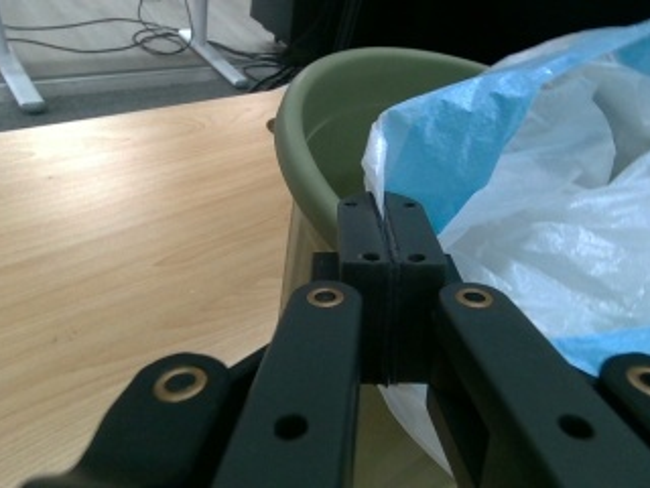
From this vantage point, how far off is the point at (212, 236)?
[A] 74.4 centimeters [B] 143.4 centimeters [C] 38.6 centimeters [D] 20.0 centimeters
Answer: C
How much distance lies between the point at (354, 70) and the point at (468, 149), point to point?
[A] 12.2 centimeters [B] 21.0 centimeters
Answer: A
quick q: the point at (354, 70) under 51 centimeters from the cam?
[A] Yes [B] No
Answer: A
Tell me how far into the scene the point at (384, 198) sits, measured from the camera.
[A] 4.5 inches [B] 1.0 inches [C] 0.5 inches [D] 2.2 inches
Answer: A
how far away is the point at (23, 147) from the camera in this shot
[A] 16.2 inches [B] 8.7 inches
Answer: A
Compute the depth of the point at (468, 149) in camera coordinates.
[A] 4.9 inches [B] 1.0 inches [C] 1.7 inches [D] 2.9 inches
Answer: A
